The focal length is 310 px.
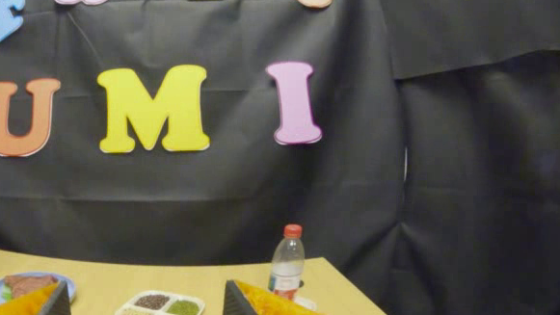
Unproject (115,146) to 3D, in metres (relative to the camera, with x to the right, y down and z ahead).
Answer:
(-0.500, -0.037, 0.854)

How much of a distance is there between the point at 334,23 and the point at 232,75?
0.451 meters

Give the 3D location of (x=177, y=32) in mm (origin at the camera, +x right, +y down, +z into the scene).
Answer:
(-307, -478, 909)

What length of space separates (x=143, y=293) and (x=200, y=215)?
37.5 cm

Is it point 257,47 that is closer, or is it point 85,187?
point 85,187

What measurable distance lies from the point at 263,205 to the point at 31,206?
30.49 inches

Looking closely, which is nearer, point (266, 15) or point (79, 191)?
point (79, 191)

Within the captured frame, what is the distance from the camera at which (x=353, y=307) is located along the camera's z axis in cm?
59.6

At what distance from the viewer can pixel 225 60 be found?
95.1 centimetres

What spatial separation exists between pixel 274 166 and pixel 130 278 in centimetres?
56.6

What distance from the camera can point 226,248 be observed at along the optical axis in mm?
950

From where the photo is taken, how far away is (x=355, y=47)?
1042mm

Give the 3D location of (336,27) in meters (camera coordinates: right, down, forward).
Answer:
(0.245, -0.513, 1.020)

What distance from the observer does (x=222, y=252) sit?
3.106ft

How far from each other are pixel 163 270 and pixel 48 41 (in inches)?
37.86

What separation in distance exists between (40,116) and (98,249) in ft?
1.830

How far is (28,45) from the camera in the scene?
76.1 cm

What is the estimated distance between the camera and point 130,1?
0.866 metres

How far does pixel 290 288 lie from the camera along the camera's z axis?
53.1 cm

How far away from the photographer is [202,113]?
36.46 inches

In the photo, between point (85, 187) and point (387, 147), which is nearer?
point (85, 187)
